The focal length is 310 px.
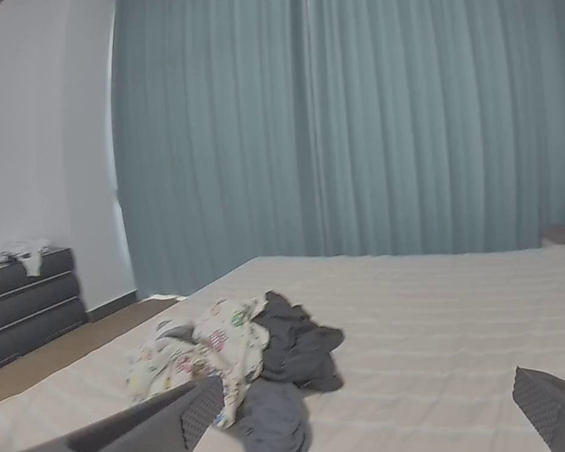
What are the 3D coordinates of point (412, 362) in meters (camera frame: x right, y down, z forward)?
(0.263, 0.294, 0.586)

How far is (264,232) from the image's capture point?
81.33 inches

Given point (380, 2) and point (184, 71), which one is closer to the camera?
point (380, 2)

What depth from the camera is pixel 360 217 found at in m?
1.790

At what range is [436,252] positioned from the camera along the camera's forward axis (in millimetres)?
1656

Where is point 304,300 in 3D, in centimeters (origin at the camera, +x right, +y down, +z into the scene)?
(7.1, 25.4, 105.6)

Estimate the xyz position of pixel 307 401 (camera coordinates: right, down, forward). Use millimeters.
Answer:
(34, 327, 537)

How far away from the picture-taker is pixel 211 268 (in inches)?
90.26

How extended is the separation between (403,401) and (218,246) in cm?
188.2

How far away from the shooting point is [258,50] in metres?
1.854

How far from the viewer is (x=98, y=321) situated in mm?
2197

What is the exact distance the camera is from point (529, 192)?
139.0 centimetres

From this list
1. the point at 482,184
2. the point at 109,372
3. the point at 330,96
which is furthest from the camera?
the point at 330,96

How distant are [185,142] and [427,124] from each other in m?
1.616

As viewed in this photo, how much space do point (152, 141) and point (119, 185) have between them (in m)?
0.470

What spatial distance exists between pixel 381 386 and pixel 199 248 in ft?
6.356

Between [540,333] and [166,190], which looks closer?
[540,333]

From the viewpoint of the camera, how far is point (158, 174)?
2304 mm

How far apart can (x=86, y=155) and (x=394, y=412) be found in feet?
8.300

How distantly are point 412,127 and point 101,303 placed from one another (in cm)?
248.5

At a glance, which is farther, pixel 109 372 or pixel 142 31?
pixel 142 31

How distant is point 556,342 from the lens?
48.6 centimetres

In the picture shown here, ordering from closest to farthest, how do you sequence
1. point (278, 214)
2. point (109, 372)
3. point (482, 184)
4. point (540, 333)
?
point (540, 333), point (109, 372), point (482, 184), point (278, 214)
